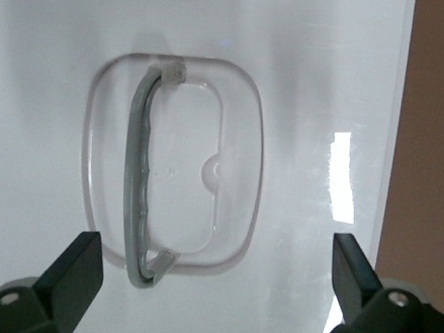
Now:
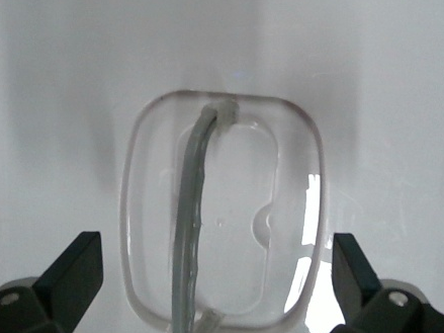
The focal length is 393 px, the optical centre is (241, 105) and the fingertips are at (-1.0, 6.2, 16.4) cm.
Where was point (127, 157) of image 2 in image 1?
[86, 113]
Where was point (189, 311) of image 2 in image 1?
[141, 247]
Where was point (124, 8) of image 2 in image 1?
out of view
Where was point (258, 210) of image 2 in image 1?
[205, 160]
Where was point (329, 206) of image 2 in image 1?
[268, 158]
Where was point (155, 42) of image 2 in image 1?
[107, 9]
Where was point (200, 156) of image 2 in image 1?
[145, 110]
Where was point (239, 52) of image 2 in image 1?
[184, 18]
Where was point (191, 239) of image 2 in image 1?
[140, 184]
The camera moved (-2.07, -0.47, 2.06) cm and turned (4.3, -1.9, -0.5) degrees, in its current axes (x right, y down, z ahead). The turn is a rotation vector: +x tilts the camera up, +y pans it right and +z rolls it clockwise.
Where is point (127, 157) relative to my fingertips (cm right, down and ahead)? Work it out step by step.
Same point in image 1: (86, 113)
Lens distortion: small
Without the rotation = (86, 113) rotated by (-4.3, 1.9, 0.5) degrees = (100, 141)
Shift in x = 100 - 127 = -27 px
Pixels from centre = 100 - 241 = -141 px
Depth = (focal length · move right - pixels from centre · move ahead) / shift = (393 · (-2.07) - (-141) · 2.06) / (-27) = (-813.51 - (-290.46)) / (-27) = -523.05 / (-27) = 19.4 cm
Right of the camera = (x - centre x) · depth / focal length = (127 - 241) · 19.4 / 393 = -5.6 cm
Down from the camera = (y - centre y) · depth / focal length = (157 - 105) · 19.4 / 393 = 2.6 cm
From the fingertips = (right, down, depth) - fingertips = (-5.6, 2.6, 19.4) - (-1.0, 6.2, 16.4) = (-4.6, -3.6, 3.0) cm
Would the fingertips close on that exact spot? no
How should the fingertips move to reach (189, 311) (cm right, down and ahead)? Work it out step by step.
Same point in image 1: (141, 247)
Lens distortion: small
Without the rotation = (141, 247) rotated by (-4.3, 1.9, 0.5) degrees = (151, 279)
Shift in x = 151 - 189 = -38 px
Pixels from centre = 151 - 241 = -90 px
Depth = (focal length · move right - pixels from centre · move ahead) / shift = (393 · (-2.07) - (-90) · 2.06) / (-38) = (-813.51 - (-185.4)) / (-38) = -628.11 / (-38) = 16.5 cm
Right of the camera = (x - centre x) · depth / focal length = (189 - 241) · 16.5 / 393 = -2.2 cm
Down from the camera = (y - centre y) · depth / focal length = (311 - 105) · 16.5 / 393 = 8.6 cm
From the fingertips = (right, down, depth) - fingertips = (-2.2, 8.6, 16.5) - (-1.0, 6.2, 16.4) = (-1.2, 2.4, 0.1) cm
Would the fingertips close on that exact spot? no
